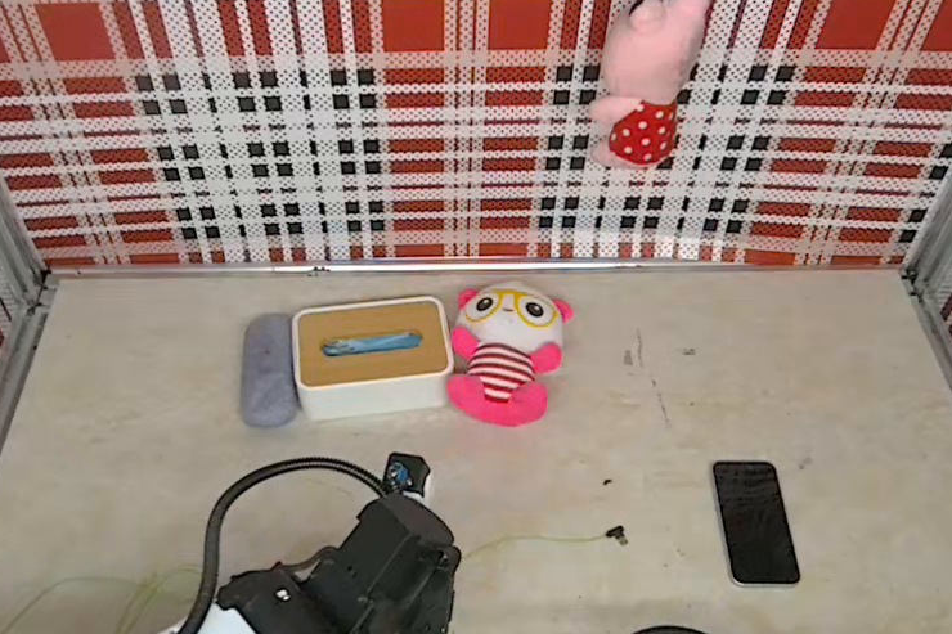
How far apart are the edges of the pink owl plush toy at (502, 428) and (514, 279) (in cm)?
18.0
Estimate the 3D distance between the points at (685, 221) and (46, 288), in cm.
85.2
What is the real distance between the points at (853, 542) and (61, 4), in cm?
99.6
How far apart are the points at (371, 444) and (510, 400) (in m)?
0.166
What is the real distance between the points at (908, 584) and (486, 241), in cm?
65.2
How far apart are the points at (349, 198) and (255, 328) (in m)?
0.214
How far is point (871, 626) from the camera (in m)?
0.925
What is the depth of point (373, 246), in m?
1.277
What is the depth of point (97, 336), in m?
1.173
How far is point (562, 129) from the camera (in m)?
1.130
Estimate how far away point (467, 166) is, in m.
1.176
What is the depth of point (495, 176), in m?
1.184
